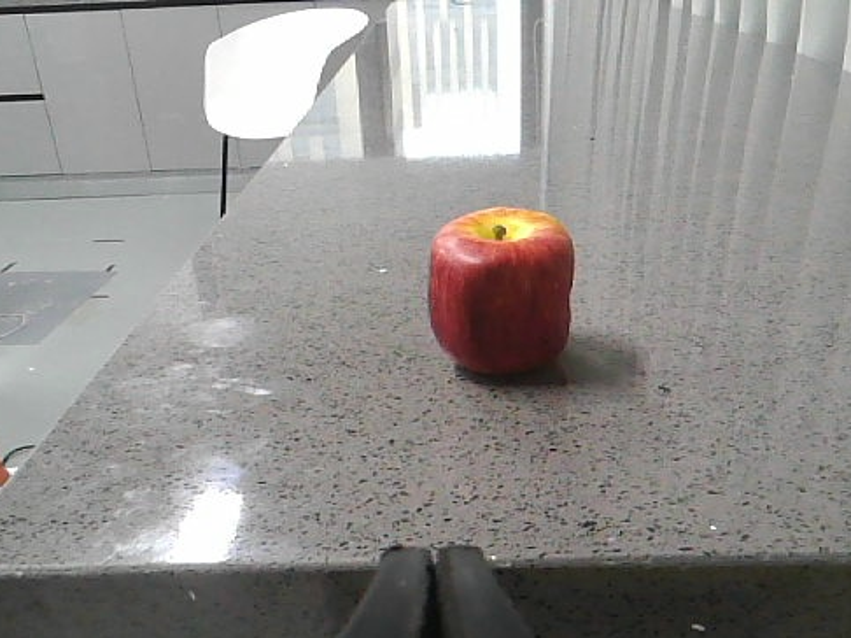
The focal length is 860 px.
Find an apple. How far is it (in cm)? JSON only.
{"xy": [503, 262], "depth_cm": 35.1}
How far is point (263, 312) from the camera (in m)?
0.470
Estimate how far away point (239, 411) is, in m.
0.370
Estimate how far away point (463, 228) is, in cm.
37.6
